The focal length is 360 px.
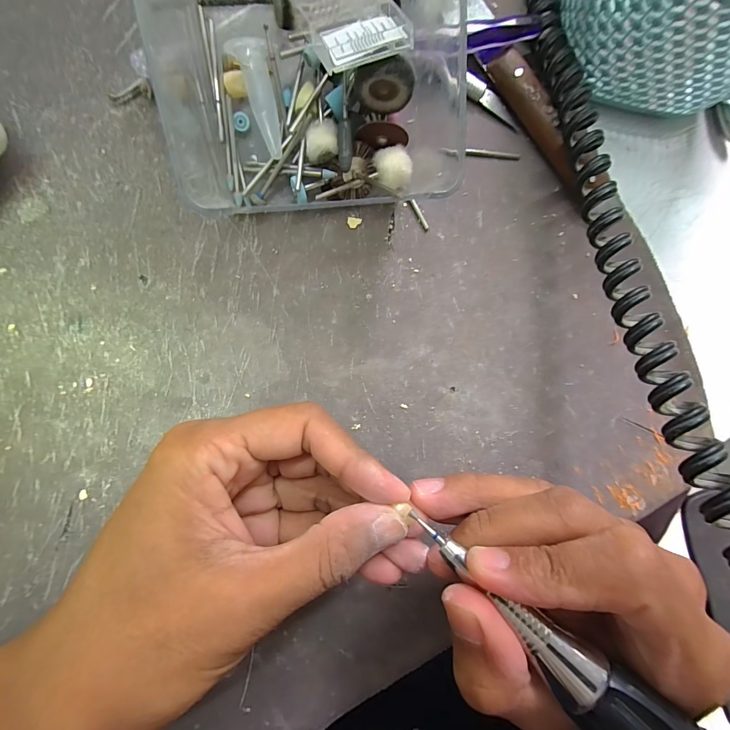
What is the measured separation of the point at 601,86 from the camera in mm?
186

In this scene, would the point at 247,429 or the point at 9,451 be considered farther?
the point at 9,451

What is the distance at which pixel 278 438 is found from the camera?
124 millimetres

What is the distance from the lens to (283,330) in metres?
0.173

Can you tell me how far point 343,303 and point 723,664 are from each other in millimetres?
175

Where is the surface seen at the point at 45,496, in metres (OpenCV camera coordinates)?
(-0.139, 0.057, 0.156)

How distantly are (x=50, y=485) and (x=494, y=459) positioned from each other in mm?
207

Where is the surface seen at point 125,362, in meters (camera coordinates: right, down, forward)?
(-0.108, -0.001, 0.162)

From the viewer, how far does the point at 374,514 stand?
0.399 ft

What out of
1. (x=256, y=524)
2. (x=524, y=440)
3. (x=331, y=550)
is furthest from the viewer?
(x=524, y=440)

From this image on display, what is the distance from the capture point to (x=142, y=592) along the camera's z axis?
10.0cm

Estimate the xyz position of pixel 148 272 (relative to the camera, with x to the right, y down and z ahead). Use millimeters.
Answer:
(-100, -43, 165)

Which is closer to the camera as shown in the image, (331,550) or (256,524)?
(331,550)

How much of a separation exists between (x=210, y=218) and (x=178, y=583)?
149mm

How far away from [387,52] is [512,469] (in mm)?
191

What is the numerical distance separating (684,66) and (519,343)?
14.6 cm

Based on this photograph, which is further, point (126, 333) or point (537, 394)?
point (537, 394)

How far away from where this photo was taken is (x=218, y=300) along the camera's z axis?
0.169m

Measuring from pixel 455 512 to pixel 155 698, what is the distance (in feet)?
0.327

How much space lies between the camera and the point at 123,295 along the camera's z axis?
0.534 ft

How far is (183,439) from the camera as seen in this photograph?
0.119m

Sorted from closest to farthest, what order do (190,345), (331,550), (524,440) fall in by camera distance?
(331,550)
(190,345)
(524,440)

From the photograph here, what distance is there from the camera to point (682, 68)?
0.168 m
